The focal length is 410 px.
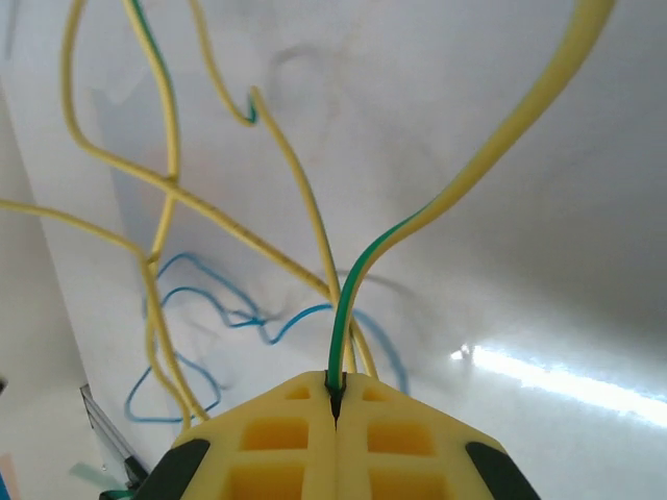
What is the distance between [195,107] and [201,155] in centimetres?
2.2

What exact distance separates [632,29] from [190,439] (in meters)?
0.107

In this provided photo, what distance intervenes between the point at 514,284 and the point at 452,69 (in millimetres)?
57

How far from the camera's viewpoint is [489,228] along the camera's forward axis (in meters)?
0.106

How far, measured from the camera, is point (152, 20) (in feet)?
0.651

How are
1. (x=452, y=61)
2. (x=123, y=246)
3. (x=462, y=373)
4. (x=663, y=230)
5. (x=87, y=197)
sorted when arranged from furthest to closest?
(x=87, y=197) → (x=123, y=246) → (x=462, y=373) → (x=452, y=61) → (x=663, y=230)

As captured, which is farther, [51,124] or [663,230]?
[51,124]

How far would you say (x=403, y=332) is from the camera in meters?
0.136

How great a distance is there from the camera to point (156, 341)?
0.323 m

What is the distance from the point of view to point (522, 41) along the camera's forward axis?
0.089 m

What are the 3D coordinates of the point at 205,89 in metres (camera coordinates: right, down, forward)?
(-0.056, -0.072, 0.181)

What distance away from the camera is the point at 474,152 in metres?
0.103

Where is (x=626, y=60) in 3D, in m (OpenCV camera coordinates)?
(0.057, -0.036, 0.078)

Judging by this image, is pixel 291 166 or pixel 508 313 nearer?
pixel 508 313

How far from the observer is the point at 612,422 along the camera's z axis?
3.79 inches

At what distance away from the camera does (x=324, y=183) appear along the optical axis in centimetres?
14.4
